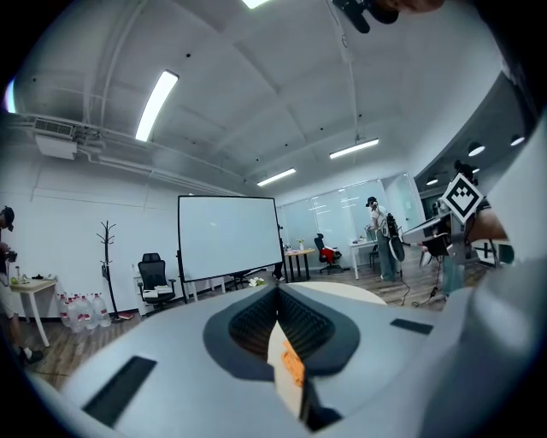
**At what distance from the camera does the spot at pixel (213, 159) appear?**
Roughly 3.54 m.

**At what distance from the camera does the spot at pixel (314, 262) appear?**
Roughly 3.98 m.

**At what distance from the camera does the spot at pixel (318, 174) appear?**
Roughly 4.19 m.

